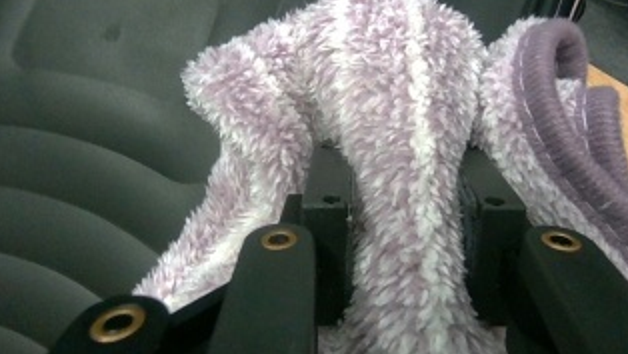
the spot at pixel column 519, row 135 depth estimate - 4.0 in
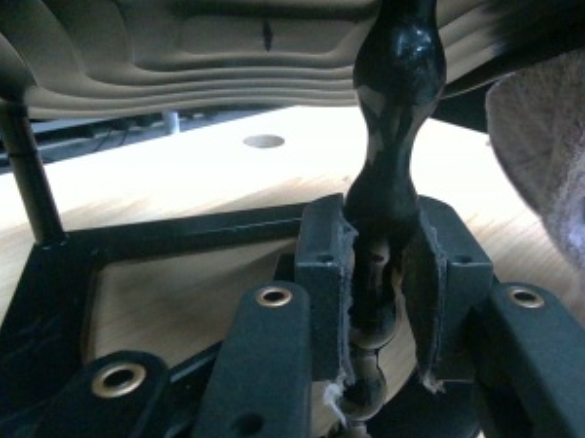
the spot at pixel column 546, row 166 depth estimate - 7.7 in
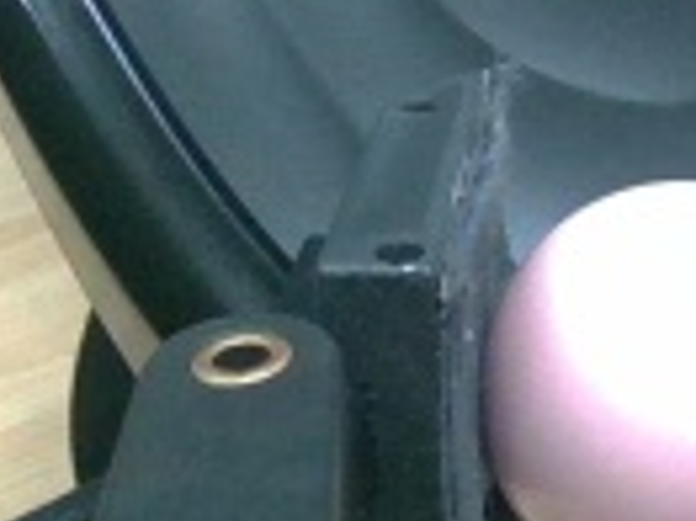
the spot at pixel column 156, row 135 depth estimate - 5.7 in
